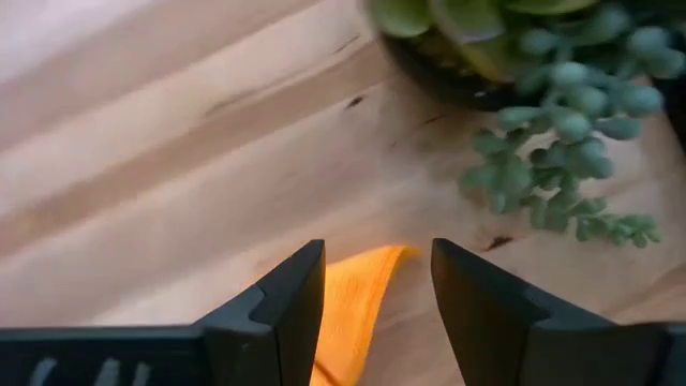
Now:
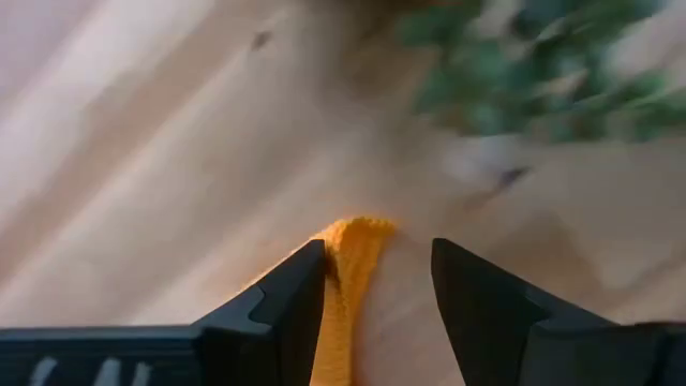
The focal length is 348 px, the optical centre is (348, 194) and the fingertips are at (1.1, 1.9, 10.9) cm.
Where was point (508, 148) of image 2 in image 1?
[503, 222]
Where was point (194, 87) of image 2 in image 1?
[297, 117]
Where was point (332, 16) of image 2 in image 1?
[412, 100]
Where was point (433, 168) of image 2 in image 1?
[450, 223]
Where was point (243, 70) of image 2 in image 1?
[336, 117]
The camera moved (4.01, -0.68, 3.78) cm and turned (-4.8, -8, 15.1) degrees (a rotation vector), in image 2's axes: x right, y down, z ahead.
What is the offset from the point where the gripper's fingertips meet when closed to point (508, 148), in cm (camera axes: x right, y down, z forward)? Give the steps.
Same point in image 1: (503, 222)
Lens distortion: small
Without the rotation = (503, 222) rotated by (4.8, 8, -15.1) degrees = (564, 143)
Disparity in x = 564 − 508 = 56 px
Pixels from centre = 564 − 348 = 216 px
Depth = (focal length × move right − pixels from centre × move ahead) ÷ disparity = (348 × 4.01 − 216 × 3.78) ÷ 56 = (1395.48 − 816.48) ÷ 56 = 579 ÷ 56 = 10.3 cm
Right of the camera = (x − centre x) × depth ÷ focal length = (508 − 348) × 10.3 ÷ 348 = 4.7 cm
Down from the camera = (y − centre y) × depth ÷ focal length = (148 − 194) × 10.3 ÷ 348 = -1.4 cm
Offset = (right, down, depth) − fingertips = (4.7, -1.4, 10.3) − (1.1, 1.9, 10.9) = (3.6, -3.3, -0.6) cm
Between the fingers? no
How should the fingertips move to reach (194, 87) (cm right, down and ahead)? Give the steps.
Same point in image 1: (297, 117)
Lens distortion: small
Without the rotation = (297, 117) rotated by (4.8, 8, -15.1) degrees = (323, 97)
Disparity in x = 323 − 194 = 129 px
Pixels from centre = 323 − 348 = -25 px
Depth = (focal length × move right − pixels from centre × move ahead) ÷ disparity = (348 × 4.01 − (-25) × 3.78) ÷ 129 = (1395.48 − (-94.5)) ÷ 129 = 1489.98 ÷ 129 = 11.6 cm
Right of the camera = (x − centre x) × depth ÷ focal length = (194 − 348) × 11.6 ÷ 348 = -5.1 cm
Down from the camera = (y − centre y) × depth ÷ focal length = (87 − 194) × 11.6 ÷ 348 = -3.6 cm
Offset = (right, down, depth) − fingertips = (-5.1, -3.6, 11.6) − (1.1, 1.9, 10.9) = (-6.2, -5.5, 0.7) cm
Between the fingers? no
